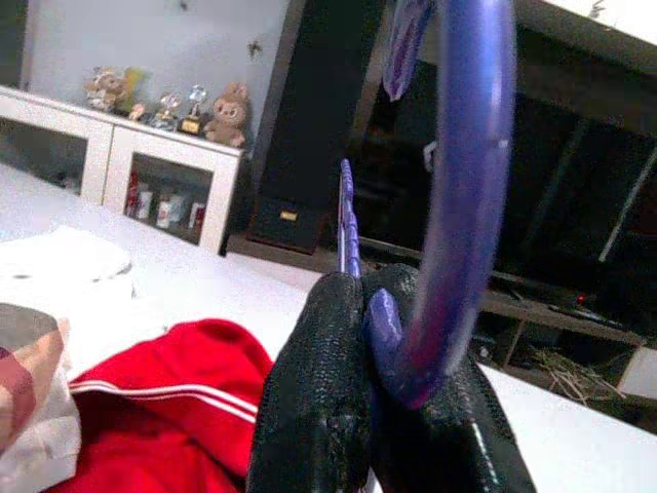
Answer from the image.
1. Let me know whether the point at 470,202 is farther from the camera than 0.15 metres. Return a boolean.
false
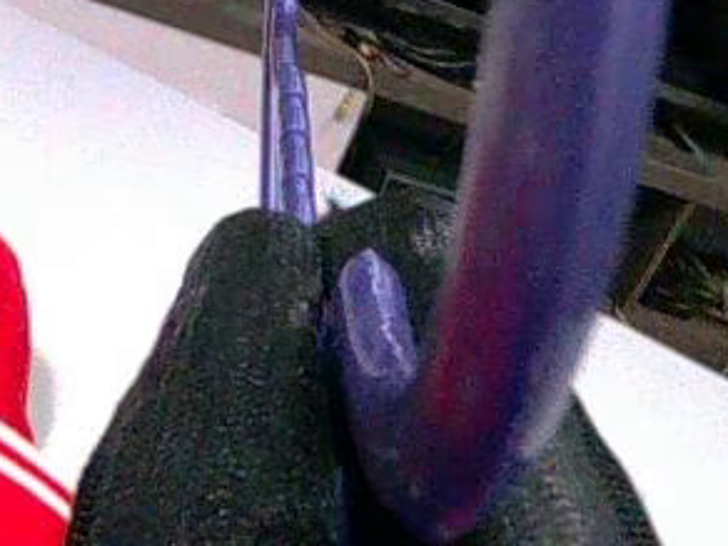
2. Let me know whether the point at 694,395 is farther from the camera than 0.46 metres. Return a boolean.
true
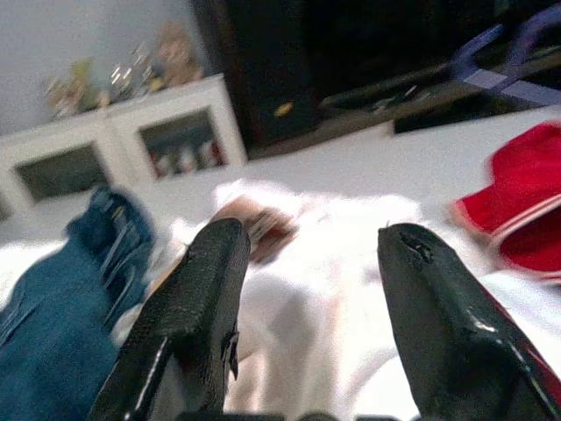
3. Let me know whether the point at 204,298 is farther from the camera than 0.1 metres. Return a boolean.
false
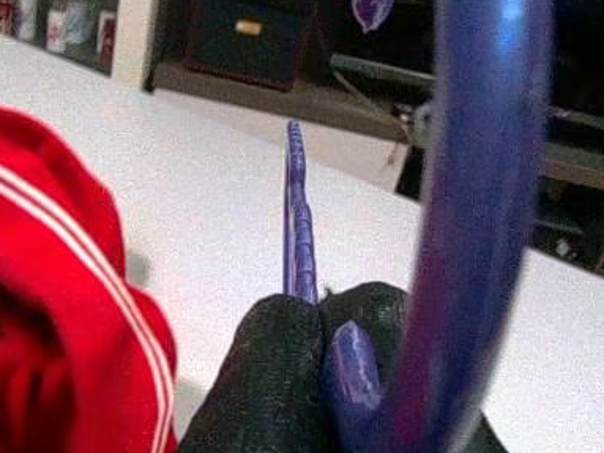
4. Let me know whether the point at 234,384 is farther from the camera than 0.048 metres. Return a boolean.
true
